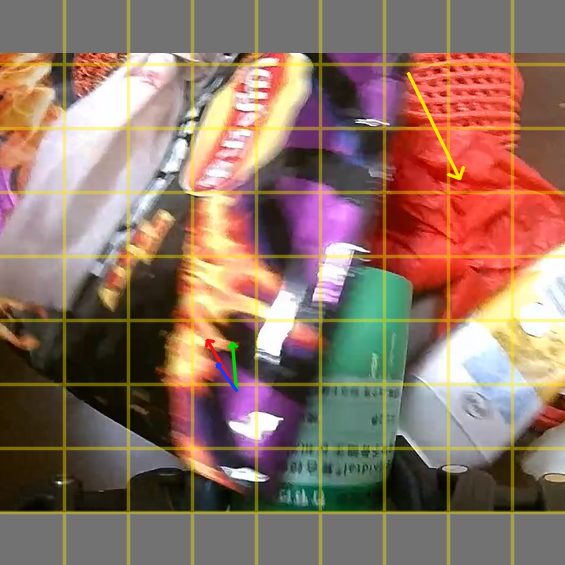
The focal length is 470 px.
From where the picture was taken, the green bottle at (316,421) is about 4.3 inches away.
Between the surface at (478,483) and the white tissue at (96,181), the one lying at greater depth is the white tissue at (96,181).
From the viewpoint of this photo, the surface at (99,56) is 7.2 inches away.
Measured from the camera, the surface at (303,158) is 4.7 inches away.
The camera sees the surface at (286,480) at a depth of 4.2 inches.
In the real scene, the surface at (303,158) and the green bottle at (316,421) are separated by 2.6 inches, point to point.
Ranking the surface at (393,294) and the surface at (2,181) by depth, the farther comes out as the surface at (2,181).
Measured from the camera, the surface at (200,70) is 7.0 inches away.
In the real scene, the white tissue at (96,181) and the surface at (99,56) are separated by 2.8 inches, point to point.
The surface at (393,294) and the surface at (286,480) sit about 2.2 inches from each other.
